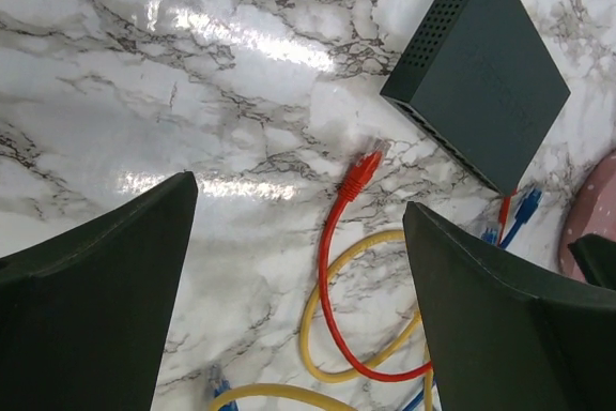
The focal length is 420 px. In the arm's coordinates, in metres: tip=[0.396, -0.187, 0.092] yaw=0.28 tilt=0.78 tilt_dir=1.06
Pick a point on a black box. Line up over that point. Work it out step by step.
Black box: pixel (476, 79)
Spot straight below the gripper: (214, 153)
Error right in the picture: about 0.162 m
Error up in the picture: about 0.024 m
Picture right, in the arm's axes = (cos(yaw), sin(yaw)) = (cos(0.28), sin(0.28)) = (0.961, 0.276)
Picture up, in the arm's axes = (-sin(yaw), cos(yaw)) = (-0.276, 0.961)
Move = error right * picture right + error up * picture up = 0.162 * (0.961, 0.276) + 0.024 * (-0.276, 0.961) = (0.149, 0.068) m
Goal = tip + move = (0.396, -0.187) + (0.149, 0.068) = (0.545, -0.119) m
Length of the move = sqrt(0.149^2 + 0.068^2) = 0.164 m
Lined up before the move (within 0.02 m)? 0.164 >= 0.02, so no
